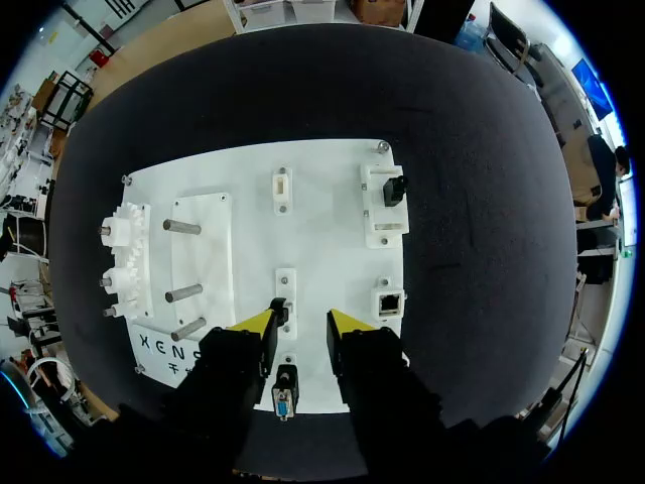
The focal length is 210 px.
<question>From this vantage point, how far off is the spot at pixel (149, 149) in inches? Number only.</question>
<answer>7.5</answer>
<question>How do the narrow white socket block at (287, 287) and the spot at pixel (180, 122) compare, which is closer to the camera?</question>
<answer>narrow white socket block at (287, 287)</answer>
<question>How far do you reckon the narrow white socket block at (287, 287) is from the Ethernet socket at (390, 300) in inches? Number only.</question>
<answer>3.1</answer>
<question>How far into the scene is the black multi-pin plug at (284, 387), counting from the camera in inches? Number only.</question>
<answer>4.7</answer>
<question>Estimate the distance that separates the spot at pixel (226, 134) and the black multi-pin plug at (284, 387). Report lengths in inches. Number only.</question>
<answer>8.9</answer>
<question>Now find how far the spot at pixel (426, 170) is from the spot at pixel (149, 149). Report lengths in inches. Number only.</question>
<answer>12.2</answer>
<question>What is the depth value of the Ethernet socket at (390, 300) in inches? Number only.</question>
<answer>5.6</answer>
